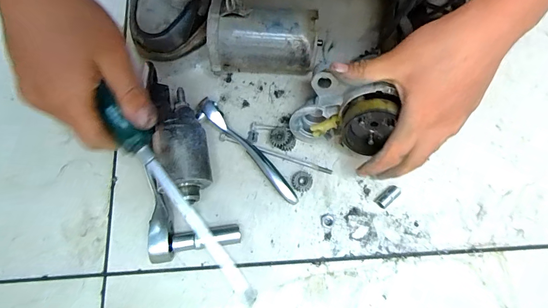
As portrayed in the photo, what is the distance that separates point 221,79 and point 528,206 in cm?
36.3

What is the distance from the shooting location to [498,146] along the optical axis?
1.219 feet

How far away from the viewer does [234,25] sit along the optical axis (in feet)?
1.12

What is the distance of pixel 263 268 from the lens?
331mm

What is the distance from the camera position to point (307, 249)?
1.105ft

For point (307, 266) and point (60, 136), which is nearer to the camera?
point (307, 266)

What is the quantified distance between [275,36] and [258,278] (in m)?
0.24

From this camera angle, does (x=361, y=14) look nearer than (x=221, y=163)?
No

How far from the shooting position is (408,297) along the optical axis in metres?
0.33

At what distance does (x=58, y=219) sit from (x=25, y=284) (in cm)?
6.4

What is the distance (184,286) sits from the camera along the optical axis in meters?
0.32

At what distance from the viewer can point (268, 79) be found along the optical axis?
39.5cm

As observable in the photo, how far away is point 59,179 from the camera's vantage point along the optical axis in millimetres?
355

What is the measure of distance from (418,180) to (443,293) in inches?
4.44

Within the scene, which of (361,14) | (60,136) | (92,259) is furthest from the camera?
(361,14)

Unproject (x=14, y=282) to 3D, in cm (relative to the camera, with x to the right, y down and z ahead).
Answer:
(-24.9, 12.3, 32.1)

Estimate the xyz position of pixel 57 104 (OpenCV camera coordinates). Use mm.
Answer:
(-144, -33, 222)

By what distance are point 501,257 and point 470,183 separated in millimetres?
78

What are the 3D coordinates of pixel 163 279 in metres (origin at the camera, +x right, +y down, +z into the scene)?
(-0.107, 0.121, 0.324)

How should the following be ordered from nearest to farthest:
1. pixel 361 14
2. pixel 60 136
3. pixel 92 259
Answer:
pixel 92 259 < pixel 60 136 < pixel 361 14

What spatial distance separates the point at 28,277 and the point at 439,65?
0.41 m

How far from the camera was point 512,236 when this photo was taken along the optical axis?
0.34m
